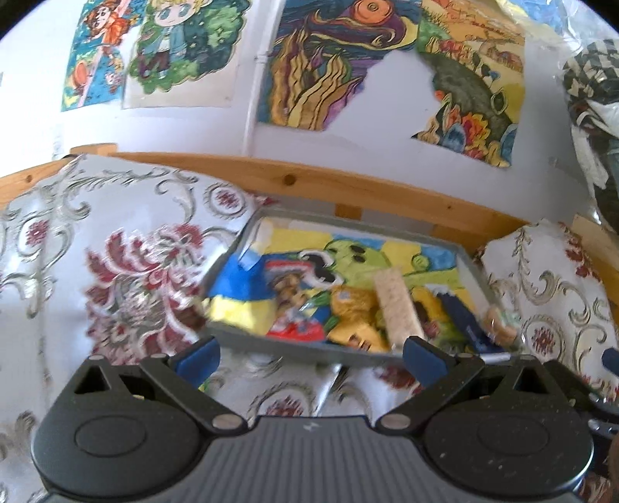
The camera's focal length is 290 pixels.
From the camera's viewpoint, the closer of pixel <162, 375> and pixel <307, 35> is pixel <162, 375>.
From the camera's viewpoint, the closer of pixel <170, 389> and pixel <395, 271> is pixel <170, 389>.
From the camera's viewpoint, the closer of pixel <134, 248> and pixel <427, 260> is pixel <134, 248>.
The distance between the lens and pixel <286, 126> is 0.478 meters.
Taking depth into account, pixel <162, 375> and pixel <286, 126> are 0.496 meters apart.
